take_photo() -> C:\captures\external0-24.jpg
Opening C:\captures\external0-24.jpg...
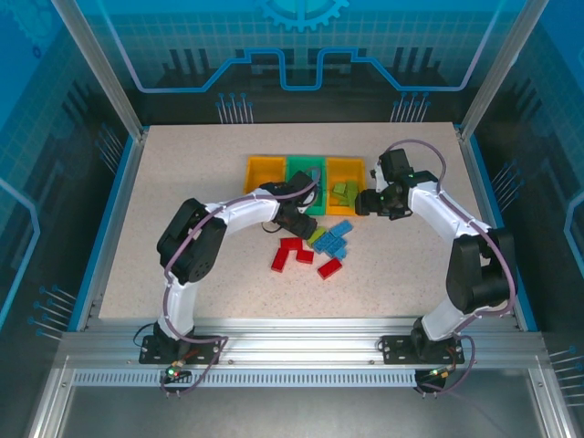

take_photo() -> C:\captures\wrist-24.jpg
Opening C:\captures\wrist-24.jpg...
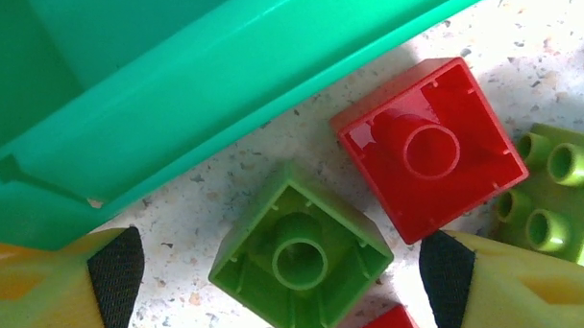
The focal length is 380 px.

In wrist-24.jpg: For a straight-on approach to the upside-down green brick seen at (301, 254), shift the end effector 0.5cm to the right and 0.7cm down.
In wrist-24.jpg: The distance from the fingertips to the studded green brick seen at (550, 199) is 6.5cm.
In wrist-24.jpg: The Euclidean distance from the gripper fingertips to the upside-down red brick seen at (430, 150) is 4.4cm.
